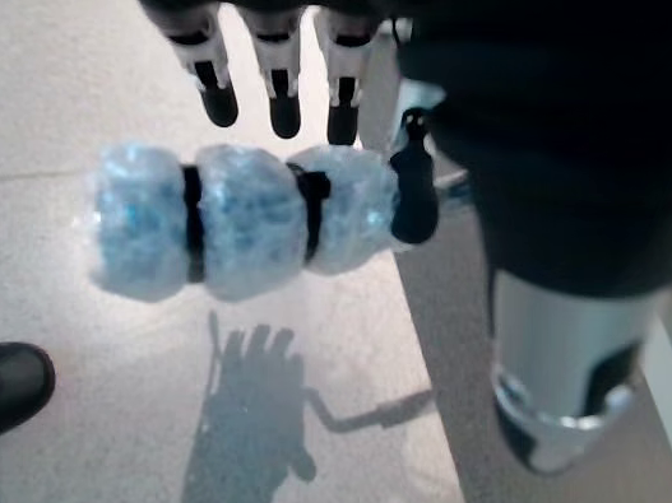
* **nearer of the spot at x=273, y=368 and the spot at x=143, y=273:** the spot at x=143, y=273
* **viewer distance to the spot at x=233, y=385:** 37 cm
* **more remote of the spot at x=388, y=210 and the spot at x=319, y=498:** the spot at x=319, y=498
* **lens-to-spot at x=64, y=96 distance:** 41 cm
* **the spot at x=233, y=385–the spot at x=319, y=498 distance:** 13 cm
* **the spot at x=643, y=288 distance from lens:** 8 cm
